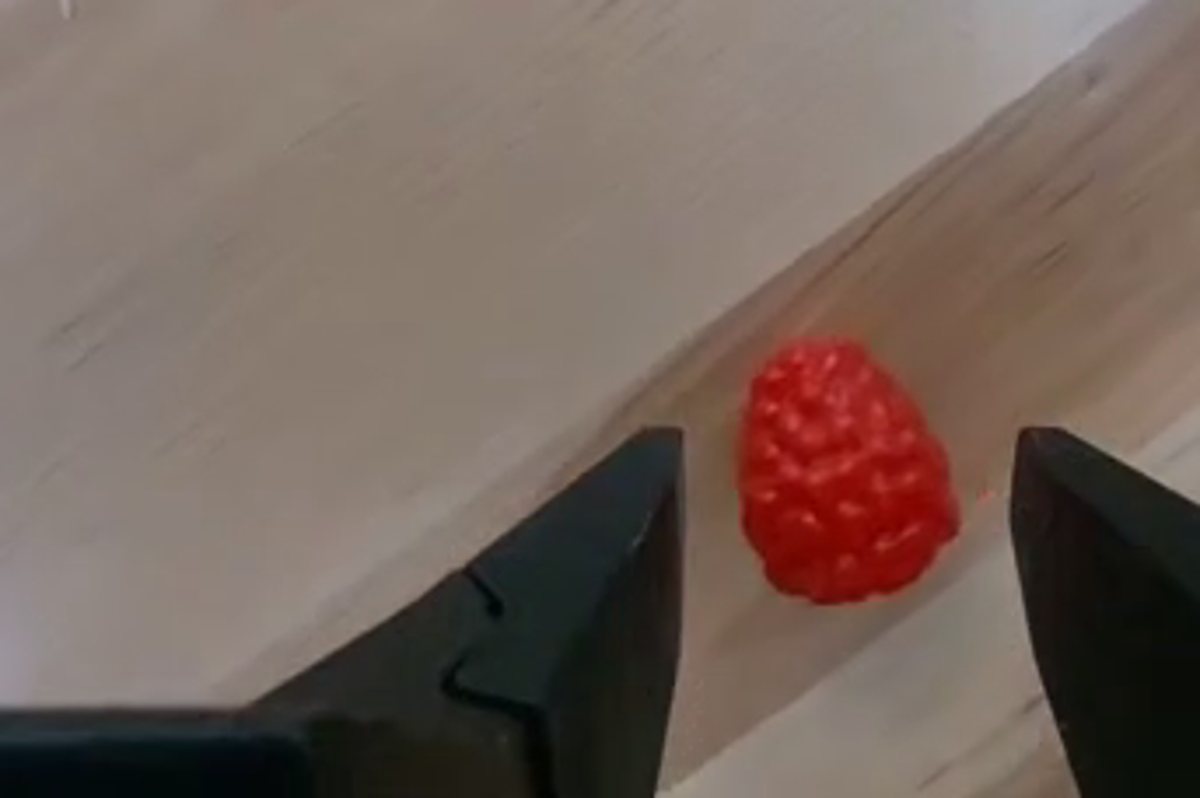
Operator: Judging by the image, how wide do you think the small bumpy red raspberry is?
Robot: Approx. 2.2 cm
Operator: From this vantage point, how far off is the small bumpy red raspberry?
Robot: Approx. 11.7 cm
